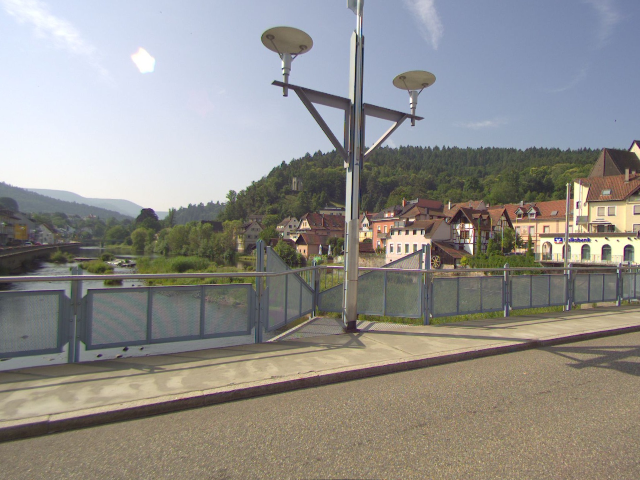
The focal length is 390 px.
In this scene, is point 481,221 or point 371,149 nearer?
point 371,149

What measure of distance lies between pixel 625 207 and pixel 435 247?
98.5 feet

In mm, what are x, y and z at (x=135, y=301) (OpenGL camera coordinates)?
(-2351, -757, -5210)

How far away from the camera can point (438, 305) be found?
748 cm

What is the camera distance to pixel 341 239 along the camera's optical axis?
22.0 ft

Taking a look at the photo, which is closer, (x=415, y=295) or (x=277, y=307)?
(x=277, y=307)

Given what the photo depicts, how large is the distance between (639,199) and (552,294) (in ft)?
166

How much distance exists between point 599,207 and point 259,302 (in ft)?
235

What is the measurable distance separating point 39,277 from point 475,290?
23.5 ft

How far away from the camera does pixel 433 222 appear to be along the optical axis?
76010 mm

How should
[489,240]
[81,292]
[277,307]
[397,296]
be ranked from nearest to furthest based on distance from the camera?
[81,292] → [277,307] → [397,296] → [489,240]

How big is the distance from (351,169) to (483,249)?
76.1 m

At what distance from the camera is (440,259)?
2839 inches

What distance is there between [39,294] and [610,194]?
7445 cm

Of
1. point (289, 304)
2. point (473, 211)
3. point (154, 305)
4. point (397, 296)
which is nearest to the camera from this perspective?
point (154, 305)

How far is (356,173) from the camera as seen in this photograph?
21.9 ft

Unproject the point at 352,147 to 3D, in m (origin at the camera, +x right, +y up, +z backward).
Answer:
(0.55, 1.48, -6.54)

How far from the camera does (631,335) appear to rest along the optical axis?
258 inches

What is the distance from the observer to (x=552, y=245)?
55.0 m

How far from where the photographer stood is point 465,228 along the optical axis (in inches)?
2955

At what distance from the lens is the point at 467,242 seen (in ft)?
244

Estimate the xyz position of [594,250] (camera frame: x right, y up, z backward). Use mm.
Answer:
(36624, -1324, -50286)
